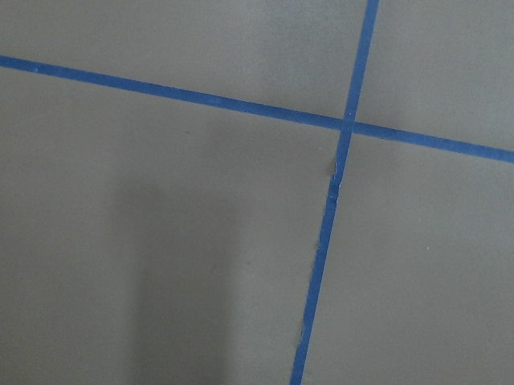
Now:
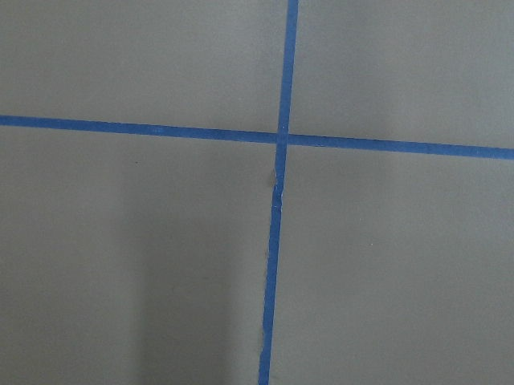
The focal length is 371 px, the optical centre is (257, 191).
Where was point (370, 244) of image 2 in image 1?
[425, 247]
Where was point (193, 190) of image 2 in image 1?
[246, 170]
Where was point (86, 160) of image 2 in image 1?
[134, 124]
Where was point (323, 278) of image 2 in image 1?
[371, 277]
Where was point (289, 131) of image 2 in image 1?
[356, 119]
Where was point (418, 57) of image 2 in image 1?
[502, 56]
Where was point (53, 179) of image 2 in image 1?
[96, 140]
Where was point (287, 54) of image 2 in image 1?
[364, 35]
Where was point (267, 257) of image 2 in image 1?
[316, 249]
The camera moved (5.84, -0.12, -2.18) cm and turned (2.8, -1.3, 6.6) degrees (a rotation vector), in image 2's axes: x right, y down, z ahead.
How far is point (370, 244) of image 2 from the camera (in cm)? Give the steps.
Same point in image 1: (425, 247)
Lens distortion: small
Without the rotation = (425, 247) rotated by (-2.8, 1.3, -6.6) degrees = (443, 246)
Parallax in x = 443 - 370 = 73 px
Pixels from centre = 443 - 257 = 186 px
Depth = (focal length * move right - pixels from centre * move ahead) / parallax = (371 * 5.84 - 186 * (-2.18)) / 73 = (2166.64 - (-405.48)) / 73 = 2572.12 / 73 = 35.2 cm
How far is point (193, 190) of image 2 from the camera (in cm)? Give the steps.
Same point in image 1: (246, 170)
Lens distortion: small
Without the rotation = (246, 170) rotated by (-2.8, 1.3, -6.6) degrees = (253, 189)
Parallax in x = 253 - 193 = 60 px
Pixels from centre = 253 - 257 = -4 px
Depth = (focal length * move right - pixels from centre * move ahead) / parallax = (371 * 5.84 - (-4) * (-2.18)) / 60 = (2166.64 - 8.72) / 60 = 2157.92 / 60 = 36.0 cm
